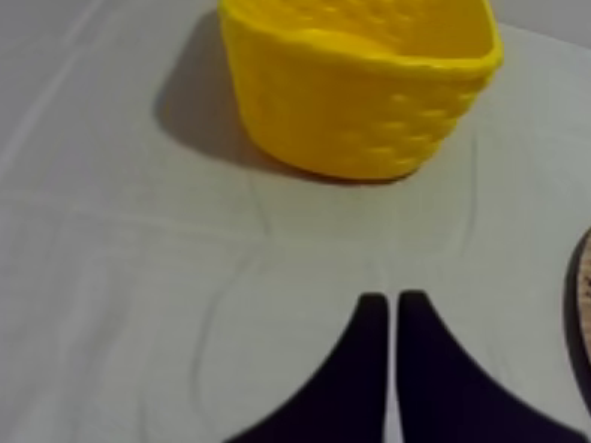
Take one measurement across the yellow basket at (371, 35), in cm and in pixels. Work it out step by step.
Real size ≈ 17.0 cm
Edge pixels: (219, 6), (473, 97)
Size in the image = √((473 − 219)² + (97 − 6)²) = 270 px
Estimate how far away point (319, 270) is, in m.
0.35
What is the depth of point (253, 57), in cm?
33.5
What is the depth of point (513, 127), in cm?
53.1
